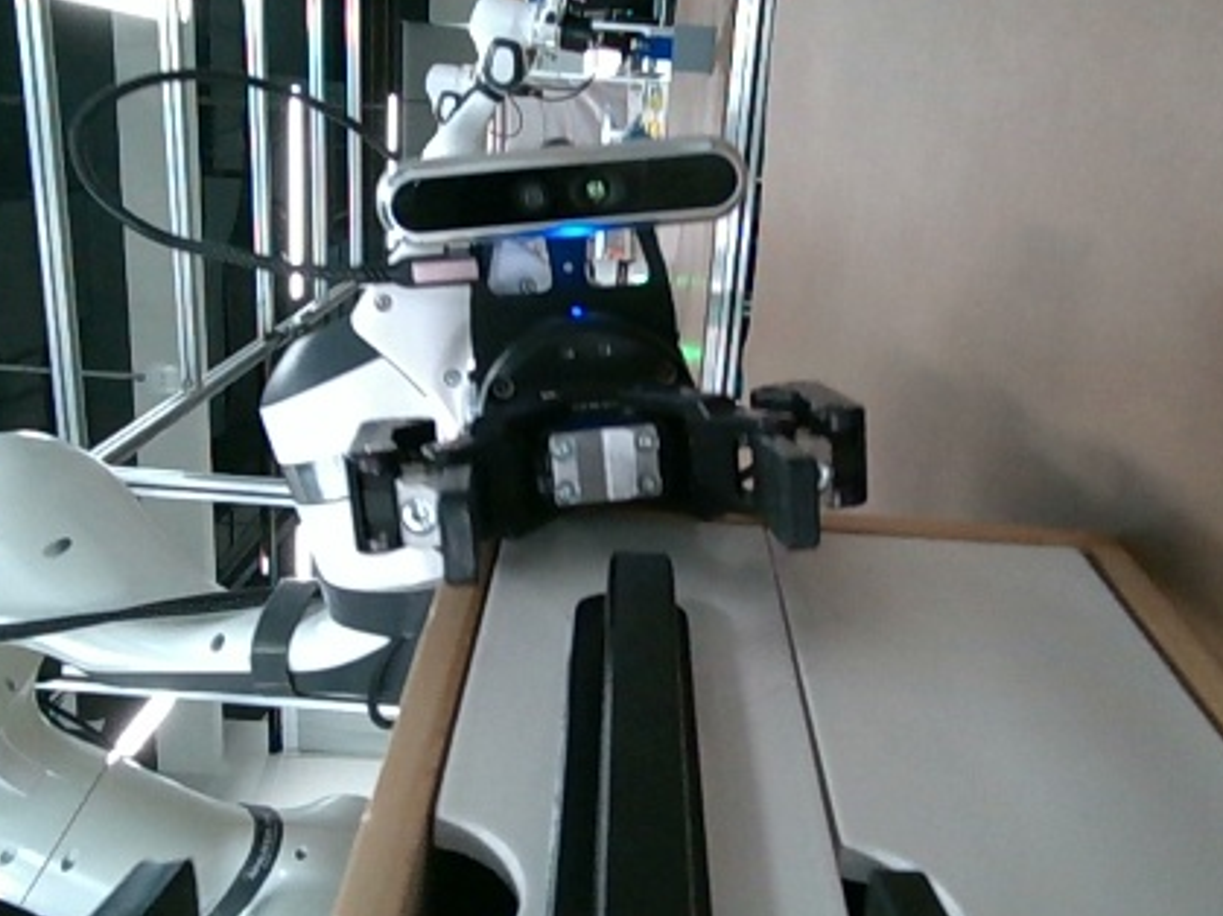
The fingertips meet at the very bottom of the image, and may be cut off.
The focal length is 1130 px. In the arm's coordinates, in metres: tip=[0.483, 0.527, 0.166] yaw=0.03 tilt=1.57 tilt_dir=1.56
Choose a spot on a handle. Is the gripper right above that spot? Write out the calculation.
Handle: pixel (629, 885)
Going straight down, the gripper lands: right of the picture
Offset right in the picture ~ -0.003 m
Offset up in the picture ~ 0.010 m
Picture right, in the arm's axes = (cos(yaw), sin(yaw)) = (cos(0.03), sin(0.03)) = (1.000, 0.030)
Picture up, in the arm's axes = (-sin(yaw), cos(yaw)) = (-0.030, 1.000)
Move = offset right * picture right + offset up * picture up = -0.003 * (1.000, 0.030) + 0.010 * (-0.030, 1.000) = (-0.003, 0.010) m
Target = tip + move = (0.483, 0.527) + (-0.003, 0.010) = (0.480, 0.537) m
Length of the move = sqrt((-0.003)**2 + 0.010**2) = 0.010 m
Lined up (within 0.02 m)? 0.010 < 0.02, so yes
